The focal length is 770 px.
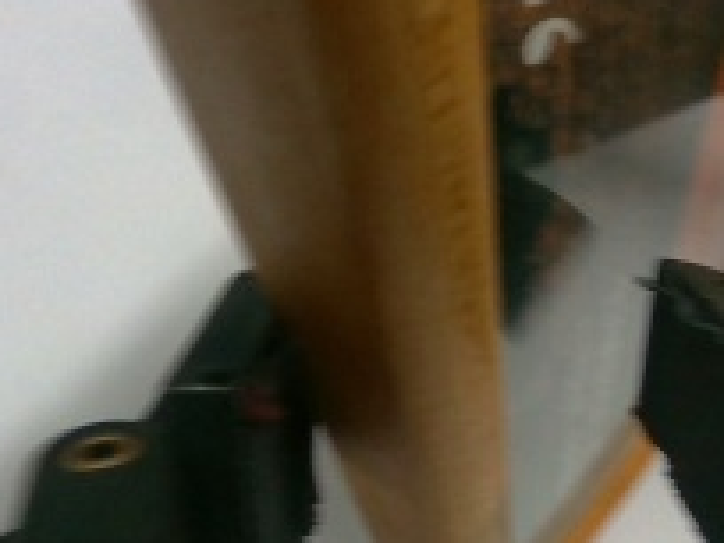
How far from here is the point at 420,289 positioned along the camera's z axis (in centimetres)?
6.4

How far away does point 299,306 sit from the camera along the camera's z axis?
0.248 ft

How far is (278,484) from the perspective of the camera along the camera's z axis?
8.1 cm

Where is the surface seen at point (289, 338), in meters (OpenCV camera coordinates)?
(-0.008, 0.007, 0.083)

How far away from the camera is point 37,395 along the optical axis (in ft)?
0.634

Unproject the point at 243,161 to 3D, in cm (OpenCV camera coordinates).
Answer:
(-0.9, -0.9, 6.3)

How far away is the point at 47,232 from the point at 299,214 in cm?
18.9

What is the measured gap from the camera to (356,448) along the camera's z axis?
9.0cm

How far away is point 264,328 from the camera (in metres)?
0.083

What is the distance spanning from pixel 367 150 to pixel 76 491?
3.8cm

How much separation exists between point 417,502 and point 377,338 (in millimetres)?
29

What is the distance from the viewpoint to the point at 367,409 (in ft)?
0.264

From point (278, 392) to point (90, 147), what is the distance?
0.204 meters

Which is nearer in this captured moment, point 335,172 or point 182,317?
point 335,172

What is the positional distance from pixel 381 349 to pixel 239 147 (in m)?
0.022

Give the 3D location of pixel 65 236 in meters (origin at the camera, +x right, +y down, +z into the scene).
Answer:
(-0.086, -0.010, 0.231)

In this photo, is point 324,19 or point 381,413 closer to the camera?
point 324,19

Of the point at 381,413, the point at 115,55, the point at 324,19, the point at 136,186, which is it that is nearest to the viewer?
the point at 324,19

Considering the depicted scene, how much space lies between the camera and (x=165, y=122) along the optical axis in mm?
275

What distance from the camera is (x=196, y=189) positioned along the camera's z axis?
254 mm

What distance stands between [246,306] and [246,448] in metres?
0.019

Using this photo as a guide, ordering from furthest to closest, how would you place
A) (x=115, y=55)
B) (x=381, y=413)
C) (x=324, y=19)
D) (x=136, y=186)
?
(x=115, y=55) → (x=136, y=186) → (x=381, y=413) → (x=324, y=19)
